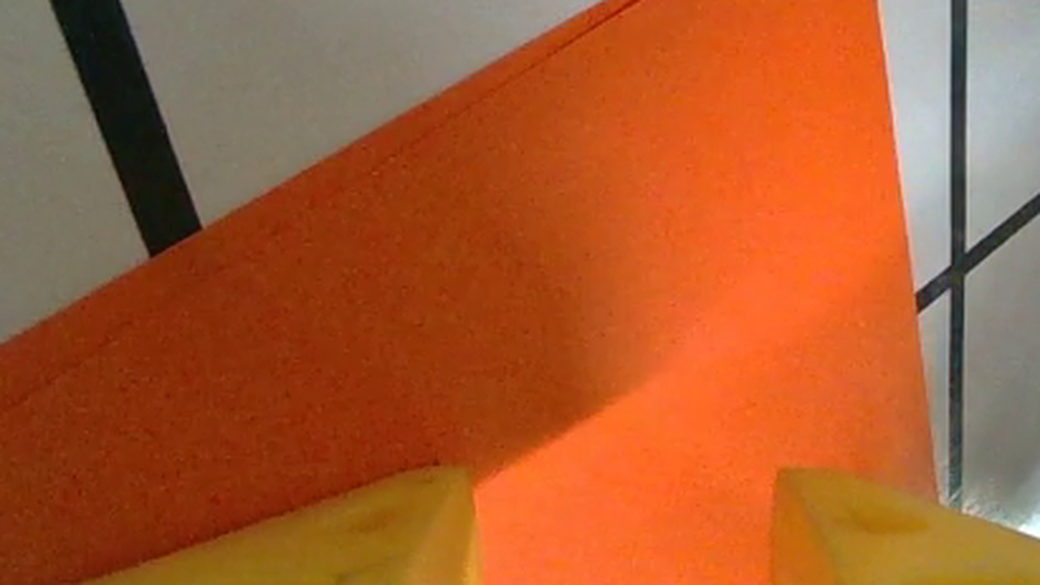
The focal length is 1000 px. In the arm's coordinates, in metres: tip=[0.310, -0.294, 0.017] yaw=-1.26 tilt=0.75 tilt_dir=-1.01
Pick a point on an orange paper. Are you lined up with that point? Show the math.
Orange paper: pixel (608, 282)
Where the gripper would land, going straight down: (555, 473)
Error right in the picture ≈ 0.007 m
Error up in the picture ≈ 0.019 m
Picture right, in the arm's axes = (cos(yaw), sin(yaw)) = (cos(-1.26), sin(-1.26)) = (0.306, -0.952)
Picture up, in the arm's axes = (-sin(yaw), cos(yaw)) = (0.952, 0.306)
Move = error right × picture right + error up × picture up = 0.007 × (0.306, -0.952) + 0.019 × (0.952, 0.306) = (0.020, -0.001) m
Goal = tip + move = (0.310, -0.294) + (0.020, -0.001) = (0.330, -0.295) m
Length of the move = √(0.020² + (-0.001)²) = 0.02002 m
Lined up (within 0.02 m)? 0.02002 ≥ 0.02, so no
